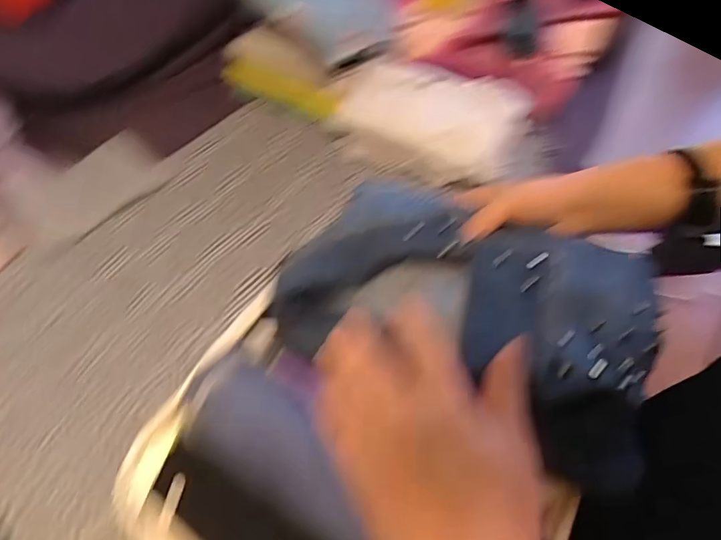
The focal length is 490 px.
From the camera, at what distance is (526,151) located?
893mm

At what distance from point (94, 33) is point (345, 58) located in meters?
0.547

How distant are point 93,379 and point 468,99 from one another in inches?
30.17

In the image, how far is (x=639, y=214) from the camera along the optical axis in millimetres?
441

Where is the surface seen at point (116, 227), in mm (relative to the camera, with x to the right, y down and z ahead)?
(-448, -78, 905)

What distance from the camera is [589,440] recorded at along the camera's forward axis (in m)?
0.316

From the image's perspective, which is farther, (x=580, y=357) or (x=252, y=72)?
(x=252, y=72)

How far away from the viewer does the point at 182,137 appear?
1.216 m

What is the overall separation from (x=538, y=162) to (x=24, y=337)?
3.070 feet

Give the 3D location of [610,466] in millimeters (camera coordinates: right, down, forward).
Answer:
(164, 129, 323)

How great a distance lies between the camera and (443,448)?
252 mm

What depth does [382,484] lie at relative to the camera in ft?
0.815

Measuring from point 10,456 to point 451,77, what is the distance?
90.6 cm

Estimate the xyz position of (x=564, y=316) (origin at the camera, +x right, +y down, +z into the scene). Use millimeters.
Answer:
(147, 33, 355)

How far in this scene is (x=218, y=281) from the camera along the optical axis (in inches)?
33.48

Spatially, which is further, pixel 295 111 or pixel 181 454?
pixel 295 111

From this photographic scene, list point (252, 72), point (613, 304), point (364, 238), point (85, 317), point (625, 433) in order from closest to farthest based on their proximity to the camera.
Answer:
1. point (625, 433)
2. point (613, 304)
3. point (364, 238)
4. point (85, 317)
5. point (252, 72)

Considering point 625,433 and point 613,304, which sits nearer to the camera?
point 625,433

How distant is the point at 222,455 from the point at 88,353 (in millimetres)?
486

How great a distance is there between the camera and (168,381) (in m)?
0.730

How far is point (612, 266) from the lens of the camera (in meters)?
0.393

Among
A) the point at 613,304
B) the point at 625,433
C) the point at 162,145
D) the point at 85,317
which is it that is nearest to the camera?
the point at 625,433

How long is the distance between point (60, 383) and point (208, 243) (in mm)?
324
